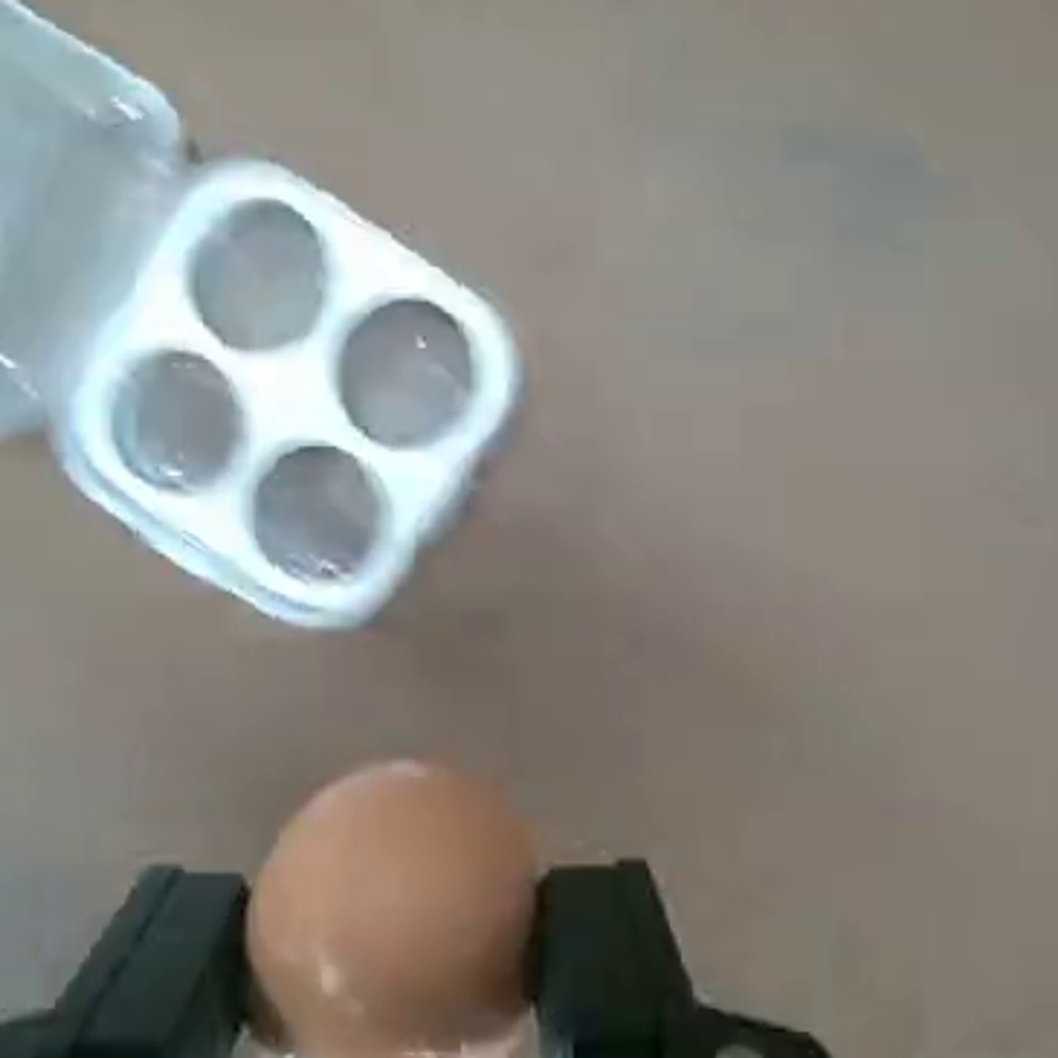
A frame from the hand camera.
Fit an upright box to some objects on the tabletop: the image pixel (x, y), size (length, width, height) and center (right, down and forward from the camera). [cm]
clear plastic egg carton: [288, 401], [10.4, 10.3, 3.7], [-6.5, -3.5, 31.3] cm

